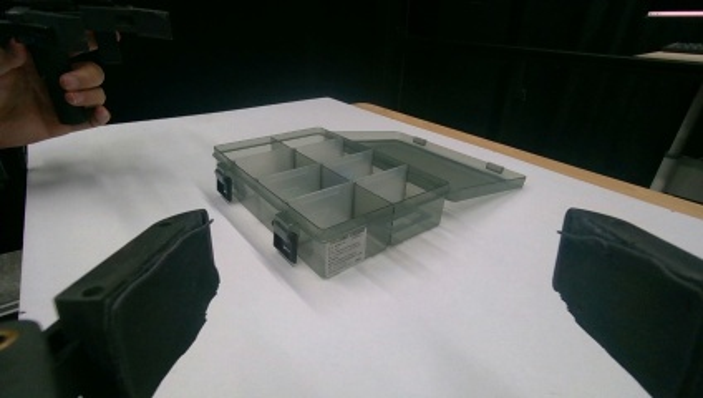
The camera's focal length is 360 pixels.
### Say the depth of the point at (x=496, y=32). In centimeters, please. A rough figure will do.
about 160 centimeters

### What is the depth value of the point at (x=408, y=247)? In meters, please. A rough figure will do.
about 0.29 meters

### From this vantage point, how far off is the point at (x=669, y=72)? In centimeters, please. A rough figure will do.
about 93 centimeters

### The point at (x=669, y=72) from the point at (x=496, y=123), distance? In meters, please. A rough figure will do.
about 0.83 meters

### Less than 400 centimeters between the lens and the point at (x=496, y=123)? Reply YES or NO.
YES

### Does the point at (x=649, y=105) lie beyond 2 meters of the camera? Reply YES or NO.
NO

